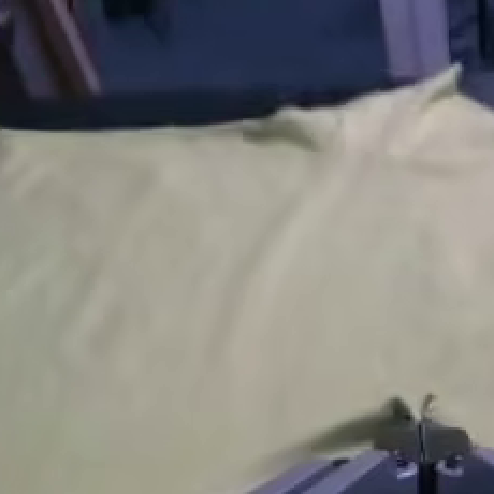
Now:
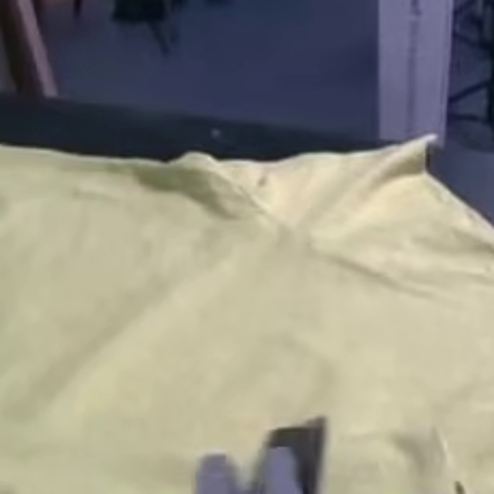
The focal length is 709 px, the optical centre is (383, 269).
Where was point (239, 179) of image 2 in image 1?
[322, 122]
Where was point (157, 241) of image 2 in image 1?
[278, 177]
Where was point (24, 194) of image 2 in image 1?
[166, 163]
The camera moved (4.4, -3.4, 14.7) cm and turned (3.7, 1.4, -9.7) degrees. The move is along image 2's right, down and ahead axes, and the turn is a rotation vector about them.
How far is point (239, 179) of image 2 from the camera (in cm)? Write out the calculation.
Same point in image 1: (322, 122)
Lens distortion: small
Without the rotation = (322, 122) rotated by (-3.7, -1.4, 9.7) degrees = (327, 159)
Disparity in x = 327 − 239 = 88 px
Pixels from centre = 327 − 383 = -56 px
Depth = (focal length × move right − pixels from centre × move ahead) ÷ disparity = (709 × 4.4 − (-56) × 14.7) ÷ 88 = (3119.6 − (-823.2)) ÷ 88 = 3942.8 ÷ 88 = 44.8 cm
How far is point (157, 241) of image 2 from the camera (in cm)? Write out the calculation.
Same point in image 1: (278, 177)
Lens distortion: small
Without the rotation = (278, 177) rotated by (-3.7, -1.4, 9.7) degrees = (274, 205)
Disparity in x = 274 − 157 = 117 px
Pixels from centre = 274 − 383 = -109 px
Depth = (focal length × move right − pixels from centre × move ahead) ÷ disparity = (709 × 4.4 − (-109) × 14.7) ÷ 117 = (3119.6 − (-1602.3)) ÷ 117 = 4721.9 ÷ 117 = 40.4 cm
